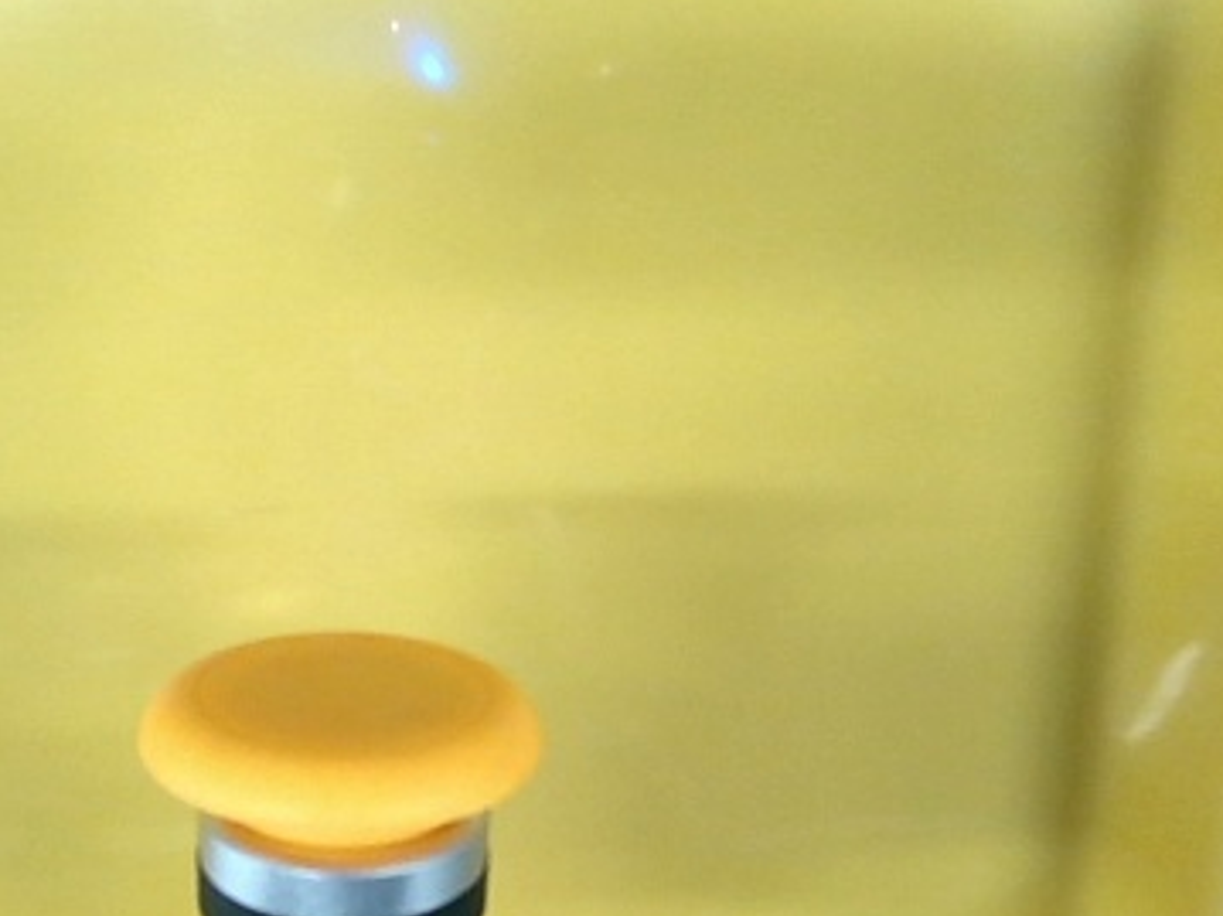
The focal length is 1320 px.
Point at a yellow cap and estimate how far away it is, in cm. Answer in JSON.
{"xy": [328, 740], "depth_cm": 12.4}
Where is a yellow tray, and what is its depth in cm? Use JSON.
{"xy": [788, 287], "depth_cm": 20.2}
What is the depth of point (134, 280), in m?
0.203
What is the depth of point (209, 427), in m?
0.213
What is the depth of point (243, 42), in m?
0.188
